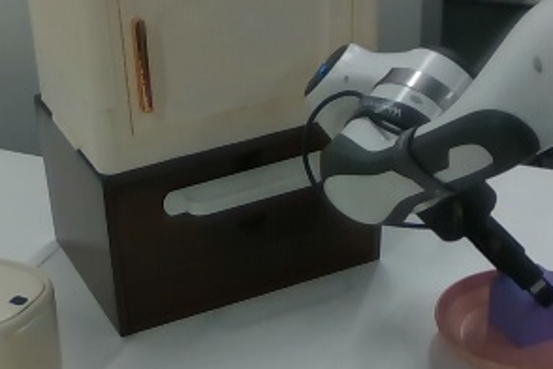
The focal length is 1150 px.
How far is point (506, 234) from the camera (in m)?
1.207
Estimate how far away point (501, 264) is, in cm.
116.9
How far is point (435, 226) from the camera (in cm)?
120.3
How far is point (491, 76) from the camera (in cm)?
89.1
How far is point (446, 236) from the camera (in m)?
1.205
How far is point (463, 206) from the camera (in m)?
1.180
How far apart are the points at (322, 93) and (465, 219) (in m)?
0.204
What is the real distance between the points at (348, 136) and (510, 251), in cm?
23.7
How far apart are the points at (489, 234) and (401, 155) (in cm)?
26.5
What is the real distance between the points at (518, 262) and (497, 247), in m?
0.027
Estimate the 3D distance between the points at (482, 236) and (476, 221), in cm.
1.8
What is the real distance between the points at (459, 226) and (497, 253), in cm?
4.8
